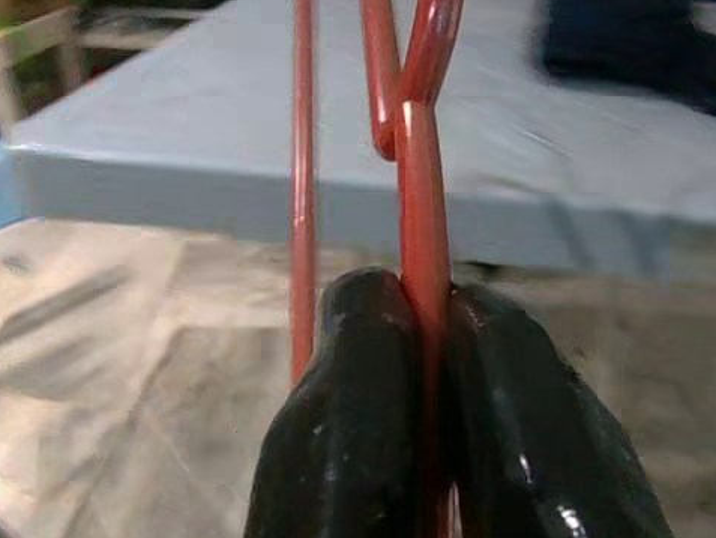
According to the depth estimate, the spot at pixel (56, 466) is 103.8 centimeters from the camera.
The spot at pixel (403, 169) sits 10.1 centimeters from the camera.
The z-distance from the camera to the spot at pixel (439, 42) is 10.3 centimeters.
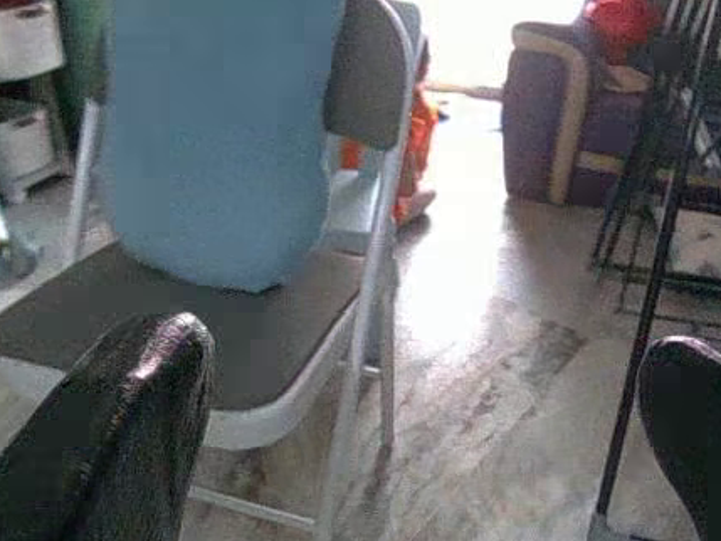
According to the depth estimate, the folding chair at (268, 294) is 82.3 centimeters from the camera.
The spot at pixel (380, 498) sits 104.0 centimeters from the camera.
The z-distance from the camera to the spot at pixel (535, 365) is 133.4 centimeters.
